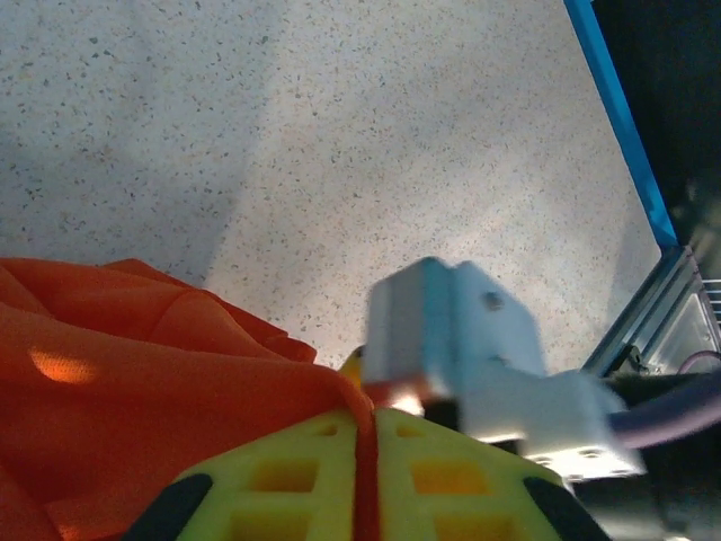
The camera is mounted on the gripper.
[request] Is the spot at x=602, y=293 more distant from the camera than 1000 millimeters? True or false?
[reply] False.
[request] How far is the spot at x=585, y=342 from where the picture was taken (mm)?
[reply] 485 millimeters.
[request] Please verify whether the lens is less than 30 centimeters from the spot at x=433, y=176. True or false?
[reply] False.
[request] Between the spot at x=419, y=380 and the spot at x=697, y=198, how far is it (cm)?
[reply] 66.8 centimeters.
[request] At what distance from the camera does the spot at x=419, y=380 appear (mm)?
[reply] 99 millimeters.
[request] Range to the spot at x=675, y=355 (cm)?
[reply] 58.9 centimeters.
